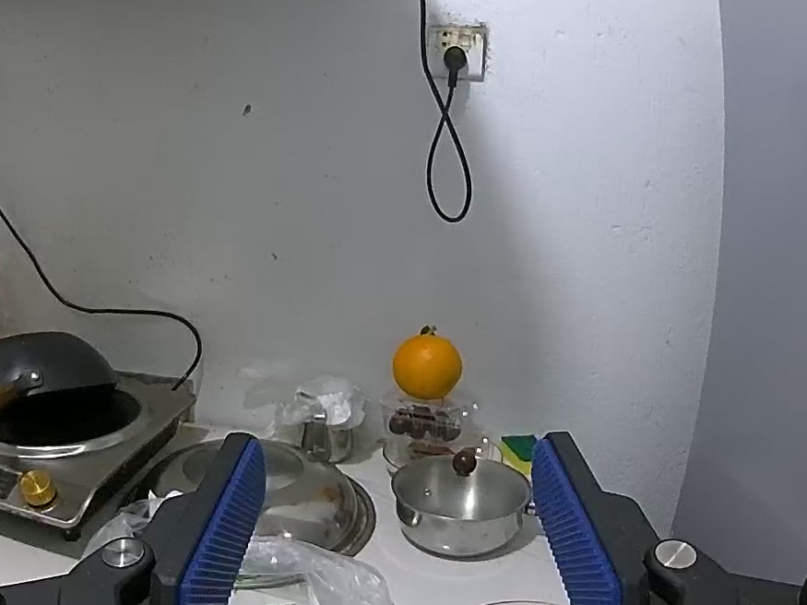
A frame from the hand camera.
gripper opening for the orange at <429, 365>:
9 cm
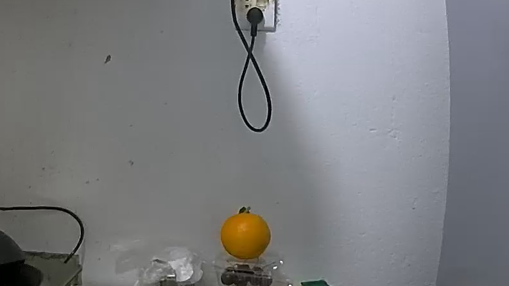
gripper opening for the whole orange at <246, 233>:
9 cm
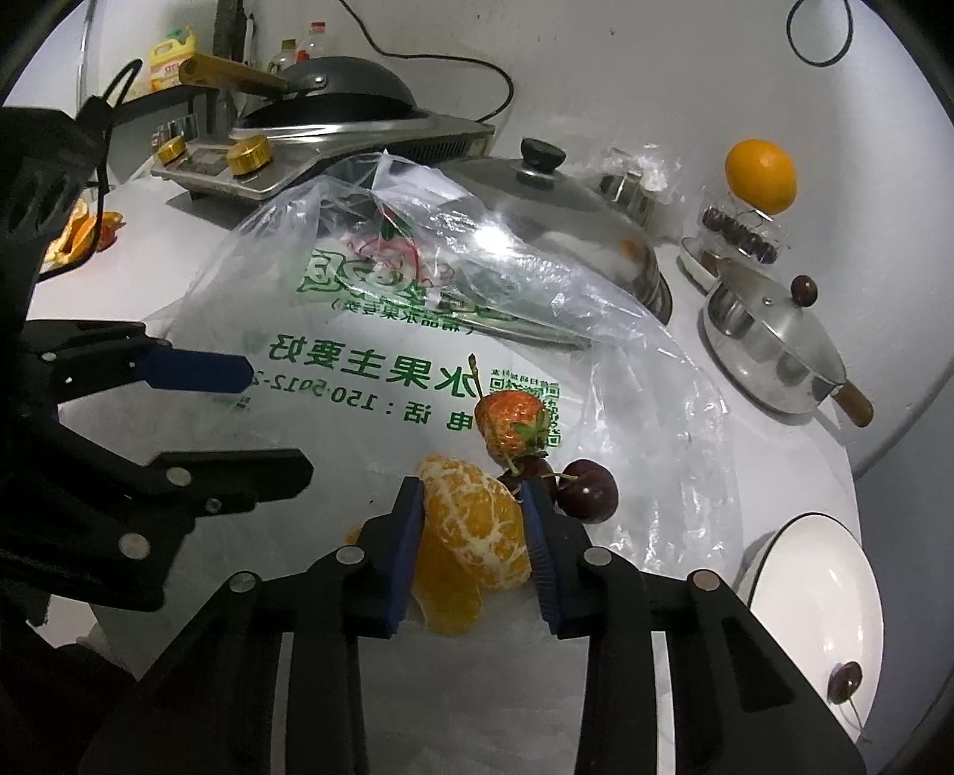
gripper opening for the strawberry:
3 cm
